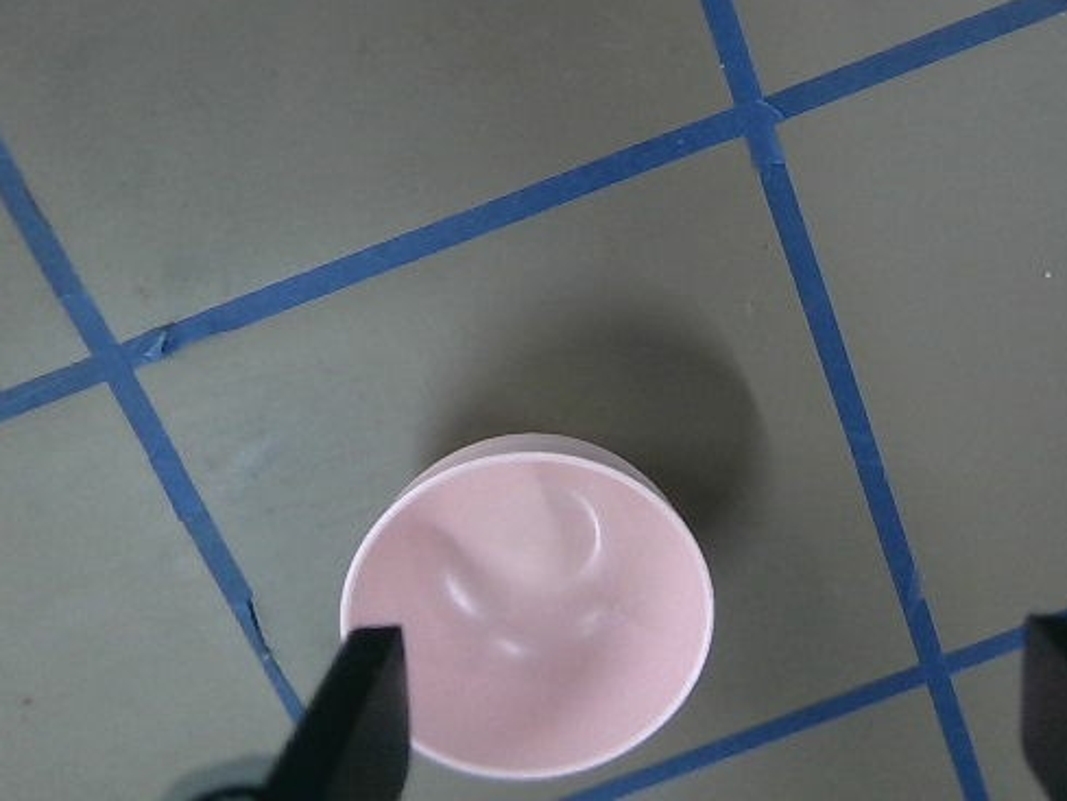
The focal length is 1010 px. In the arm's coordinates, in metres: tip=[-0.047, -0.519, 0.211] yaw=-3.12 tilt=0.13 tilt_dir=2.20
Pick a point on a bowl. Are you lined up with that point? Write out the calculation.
Bowl: pixel (544, 581)
Where the gripper would land: (628, 327)
Offset right in the image ≈ -0.034 m
Offset up in the image ≈ -0.099 m
Image right, in the arm's axes = (cos(yaw), sin(yaw)) = (cos(-3.12), sin(-3.12)) = (-1.000, -0.022)
Image up, in the arm's axes = (-sin(yaw), cos(yaw)) = (0.022, -1.000)
Move = offset right × image right + offset up × image up = -0.034 × (-1.000, -0.022) + (-0.099) × (0.022, -1.000) = (0.032, 0.100) m
New position = tip + move = (-0.047, -0.519) + (0.032, 0.100) = (-0.015, -0.419) m
Length of the move = √(0.032² + 0.100²) = 0.105 m
Lined up (within 0.02 m)? 0.105 ≥ 0.02, so no
